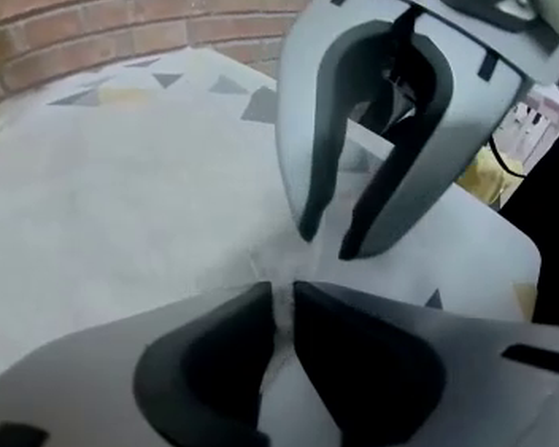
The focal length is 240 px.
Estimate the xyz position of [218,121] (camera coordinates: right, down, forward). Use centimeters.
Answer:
(-6.2, -9.9, 21.7)

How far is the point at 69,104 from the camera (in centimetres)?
23.1

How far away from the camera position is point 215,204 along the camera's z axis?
0.505 ft

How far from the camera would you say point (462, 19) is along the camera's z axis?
67mm

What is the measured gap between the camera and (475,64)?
7.4cm

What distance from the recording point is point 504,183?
1.341 feet

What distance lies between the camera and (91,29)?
0.254 m

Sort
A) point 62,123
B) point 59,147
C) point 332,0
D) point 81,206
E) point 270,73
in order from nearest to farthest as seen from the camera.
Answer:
1. point 332,0
2. point 81,206
3. point 59,147
4. point 62,123
5. point 270,73

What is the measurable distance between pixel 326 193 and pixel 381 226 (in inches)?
1.17

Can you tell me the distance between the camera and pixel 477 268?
0.434 ft

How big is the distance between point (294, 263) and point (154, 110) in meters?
0.224

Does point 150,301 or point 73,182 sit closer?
point 150,301

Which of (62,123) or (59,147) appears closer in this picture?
(59,147)

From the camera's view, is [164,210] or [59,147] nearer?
[164,210]

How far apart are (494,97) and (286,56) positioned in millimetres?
102

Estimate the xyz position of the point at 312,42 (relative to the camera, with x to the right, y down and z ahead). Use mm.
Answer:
(16, -85, 92)

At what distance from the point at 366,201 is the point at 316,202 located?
0.074 feet

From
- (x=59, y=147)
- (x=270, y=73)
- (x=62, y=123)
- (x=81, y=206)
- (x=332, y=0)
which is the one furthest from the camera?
(x=270, y=73)

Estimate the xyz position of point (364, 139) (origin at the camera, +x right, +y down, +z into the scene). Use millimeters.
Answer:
(82, -78, 209)

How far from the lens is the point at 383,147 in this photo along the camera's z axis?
20.3 centimetres

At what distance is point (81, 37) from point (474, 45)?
0.517 meters

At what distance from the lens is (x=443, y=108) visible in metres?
0.084

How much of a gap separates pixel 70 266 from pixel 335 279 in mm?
150
